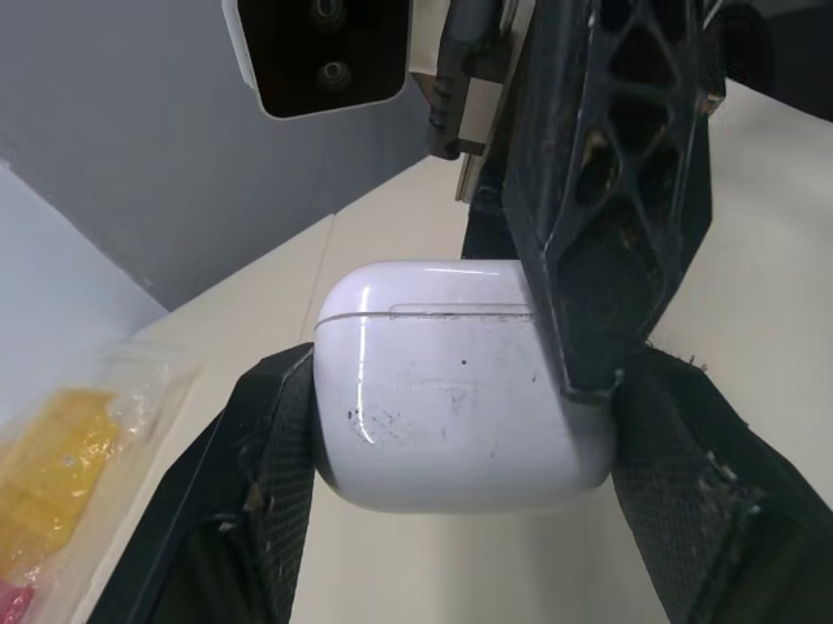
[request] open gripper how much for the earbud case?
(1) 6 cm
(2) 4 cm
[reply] 2
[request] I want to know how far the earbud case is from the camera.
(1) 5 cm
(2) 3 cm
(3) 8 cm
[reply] 3
